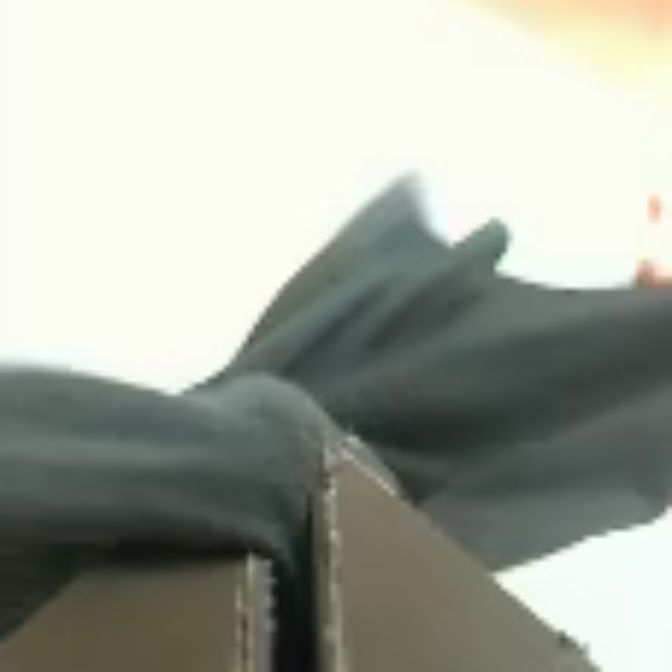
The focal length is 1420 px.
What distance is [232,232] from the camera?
2.498ft

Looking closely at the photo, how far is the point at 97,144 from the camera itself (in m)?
0.70

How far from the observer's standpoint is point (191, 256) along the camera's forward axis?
72.7cm

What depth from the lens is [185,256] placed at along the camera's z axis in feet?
2.37

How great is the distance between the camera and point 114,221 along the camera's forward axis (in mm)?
688

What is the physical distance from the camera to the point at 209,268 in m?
0.74
